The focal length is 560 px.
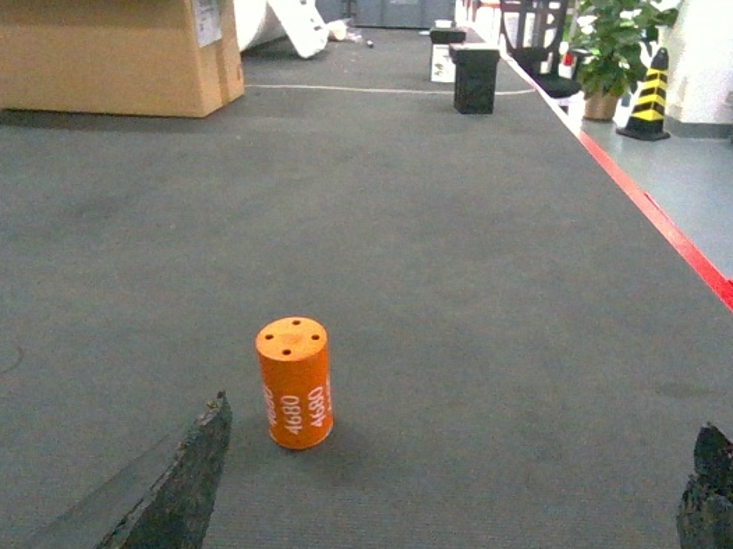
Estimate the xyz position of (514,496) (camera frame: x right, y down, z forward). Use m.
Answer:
(0.094, 0.142, 0.345)

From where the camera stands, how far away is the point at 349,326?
1.680 ft

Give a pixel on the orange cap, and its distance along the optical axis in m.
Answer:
[293, 381], 0.350 m

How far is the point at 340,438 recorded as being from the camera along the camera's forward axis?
0.389 metres

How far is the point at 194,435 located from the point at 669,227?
760mm

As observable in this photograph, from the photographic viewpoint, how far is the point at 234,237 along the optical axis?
0.683 m

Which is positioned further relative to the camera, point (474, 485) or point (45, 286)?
point (45, 286)

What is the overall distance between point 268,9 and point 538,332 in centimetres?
177.6

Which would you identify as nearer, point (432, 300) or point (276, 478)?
point (276, 478)

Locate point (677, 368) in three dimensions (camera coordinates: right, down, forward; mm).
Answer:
(263, 80, 457)

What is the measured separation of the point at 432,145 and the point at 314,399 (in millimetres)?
758

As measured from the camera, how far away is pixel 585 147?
41.04 inches

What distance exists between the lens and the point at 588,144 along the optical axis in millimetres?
1062

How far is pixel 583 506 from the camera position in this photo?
1.112 ft

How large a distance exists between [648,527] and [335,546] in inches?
7.49

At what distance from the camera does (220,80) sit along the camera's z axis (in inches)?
49.57

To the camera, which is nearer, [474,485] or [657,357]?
[474,485]

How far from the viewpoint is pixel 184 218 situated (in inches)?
28.96
